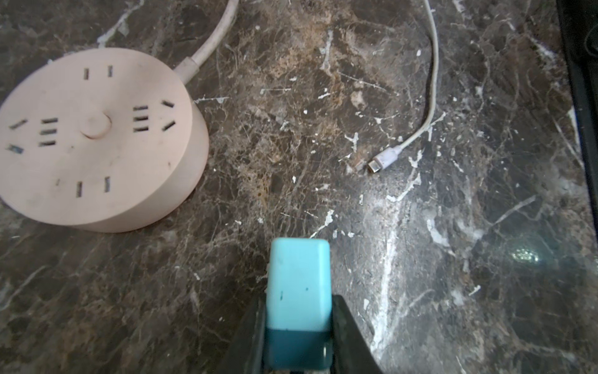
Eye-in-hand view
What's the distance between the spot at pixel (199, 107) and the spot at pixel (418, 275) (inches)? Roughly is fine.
7 inches
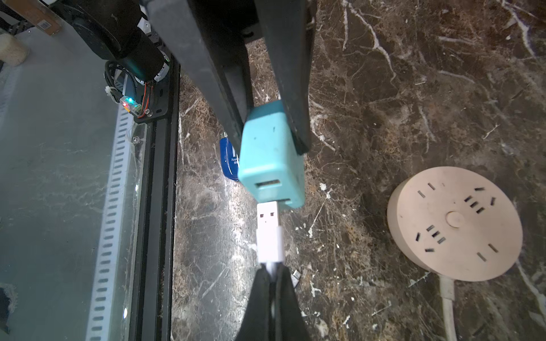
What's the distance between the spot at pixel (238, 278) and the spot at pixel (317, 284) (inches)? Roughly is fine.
4 inches
